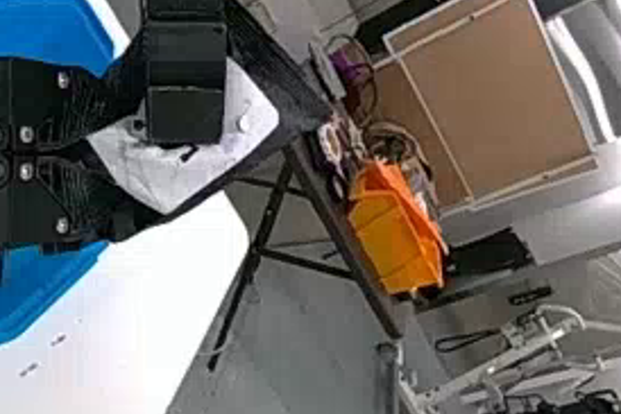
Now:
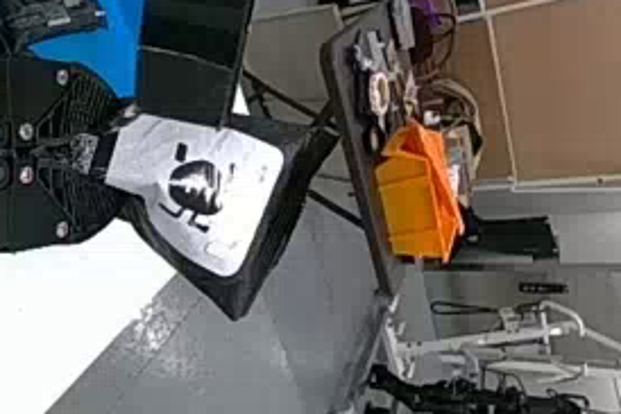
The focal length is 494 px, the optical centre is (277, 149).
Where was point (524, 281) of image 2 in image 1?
[512, 295]
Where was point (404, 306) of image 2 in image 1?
[409, 356]
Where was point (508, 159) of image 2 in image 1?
[460, 182]
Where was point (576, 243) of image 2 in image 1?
[545, 242]
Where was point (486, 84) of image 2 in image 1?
[417, 118]
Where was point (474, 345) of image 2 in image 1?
[490, 373]
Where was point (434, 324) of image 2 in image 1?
[443, 365]
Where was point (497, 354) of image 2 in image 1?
[515, 374]
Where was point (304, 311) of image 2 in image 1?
[315, 389]
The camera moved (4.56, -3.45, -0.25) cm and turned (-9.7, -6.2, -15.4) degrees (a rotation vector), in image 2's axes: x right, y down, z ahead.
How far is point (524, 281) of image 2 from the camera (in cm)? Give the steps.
In image 1: (512, 295)
Lens distortion: small
Without the rotation = (512, 295) rotated by (9.7, 6.2, 15.4) degrees = (530, 278)
Parallax in x = 530 - 524 = 6 px, too small to triangulate
Estimated depth ≈ 439.6 cm
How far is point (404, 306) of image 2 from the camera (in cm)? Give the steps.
In image 1: (409, 356)
Lens distortion: small
Without the rotation = (409, 356) rotated by (9.7, 6.2, 15.4) degrees = (410, 302)
Parallax in x = 410 - 404 = 6 px, too small to triangulate
Estimated depth ≈ 373.6 cm
